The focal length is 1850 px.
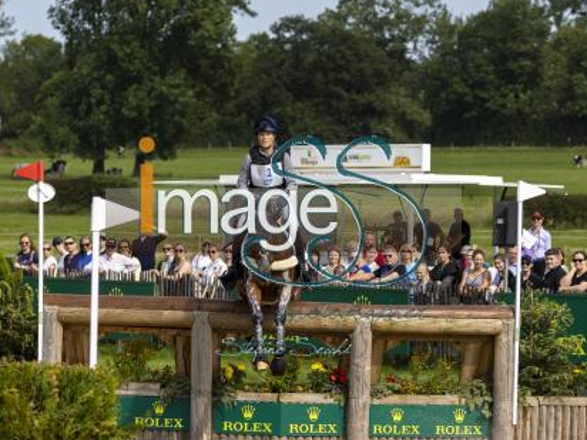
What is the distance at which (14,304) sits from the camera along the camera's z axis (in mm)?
21001

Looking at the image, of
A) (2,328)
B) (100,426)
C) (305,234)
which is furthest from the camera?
(2,328)

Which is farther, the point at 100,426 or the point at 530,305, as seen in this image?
the point at 530,305

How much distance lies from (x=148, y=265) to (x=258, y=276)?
13.2m

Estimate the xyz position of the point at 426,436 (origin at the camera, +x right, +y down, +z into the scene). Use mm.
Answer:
(1377, 2239, 19129)

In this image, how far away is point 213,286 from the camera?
27.9m

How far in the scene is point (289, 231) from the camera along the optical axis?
57.0ft

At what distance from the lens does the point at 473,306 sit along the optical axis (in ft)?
62.8

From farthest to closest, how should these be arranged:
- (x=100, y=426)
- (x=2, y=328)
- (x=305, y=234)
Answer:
(x=2, y=328)
(x=305, y=234)
(x=100, y=426)

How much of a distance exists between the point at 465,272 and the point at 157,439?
8230 millimetres

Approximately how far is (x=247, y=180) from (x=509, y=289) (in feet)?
32.5

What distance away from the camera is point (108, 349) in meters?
25.5

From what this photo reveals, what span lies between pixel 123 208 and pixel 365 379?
4762 millimetres

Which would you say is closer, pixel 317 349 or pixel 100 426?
pixel 100 426

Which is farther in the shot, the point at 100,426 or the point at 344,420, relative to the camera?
the point at 344,420

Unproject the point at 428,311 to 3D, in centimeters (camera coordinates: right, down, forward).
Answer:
(137, 93, 1885)

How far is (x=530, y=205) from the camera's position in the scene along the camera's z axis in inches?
2181

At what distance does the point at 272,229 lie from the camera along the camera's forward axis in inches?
682

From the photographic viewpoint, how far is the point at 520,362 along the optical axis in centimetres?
1966

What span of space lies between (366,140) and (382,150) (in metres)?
1.11

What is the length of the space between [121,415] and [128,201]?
6.15m

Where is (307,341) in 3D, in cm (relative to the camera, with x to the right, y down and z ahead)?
(14, 123, 1880)

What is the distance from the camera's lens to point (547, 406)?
63.5ft
